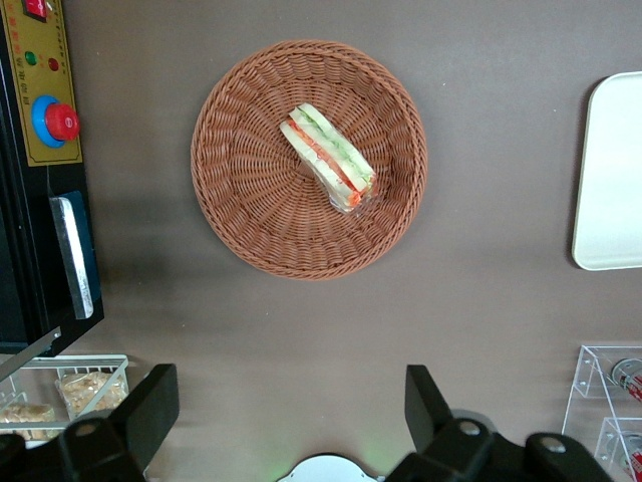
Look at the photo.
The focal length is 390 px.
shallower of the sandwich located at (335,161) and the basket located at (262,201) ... The sandwich.
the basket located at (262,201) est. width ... 29.0 centimeters.
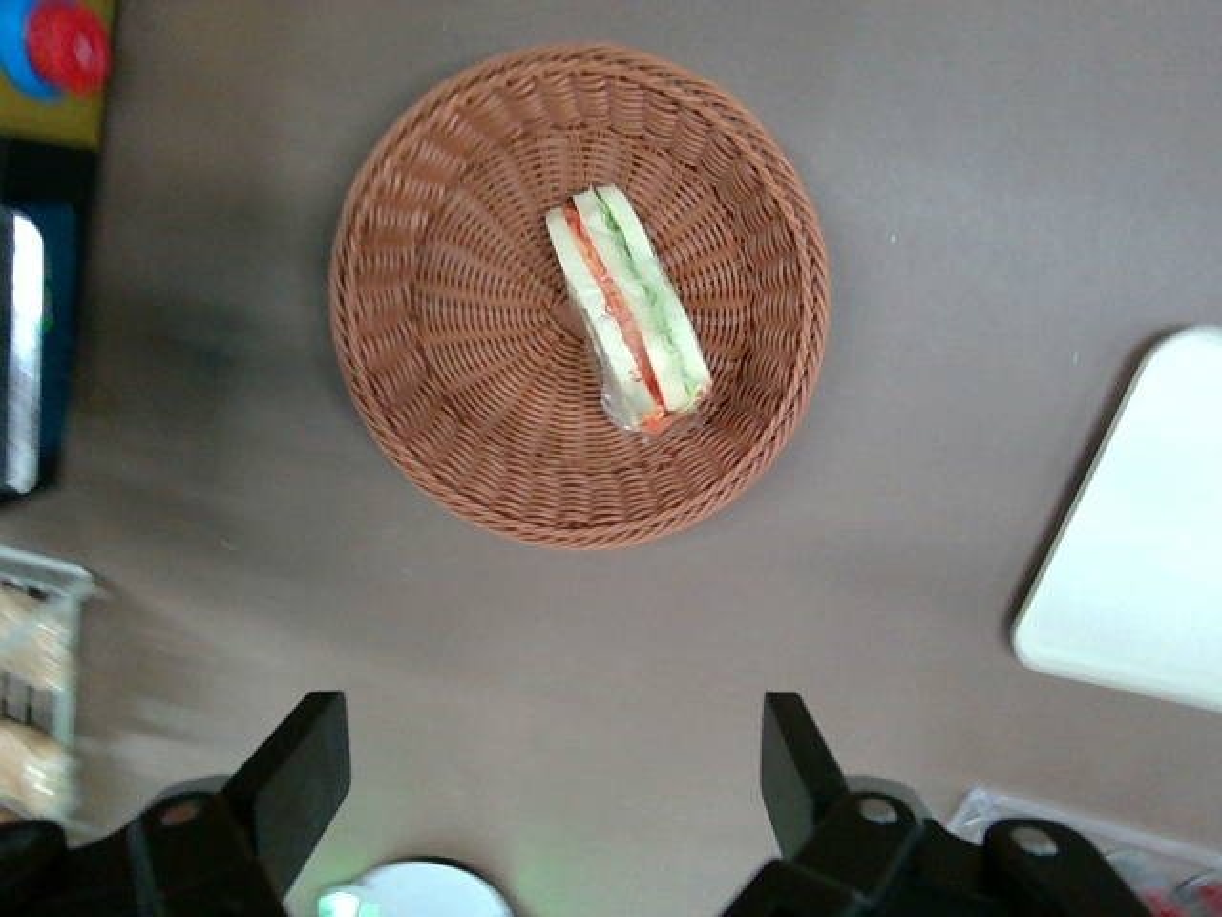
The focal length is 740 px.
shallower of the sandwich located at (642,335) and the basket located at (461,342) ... The sandwich.
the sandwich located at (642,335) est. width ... 5.1 centimeters.
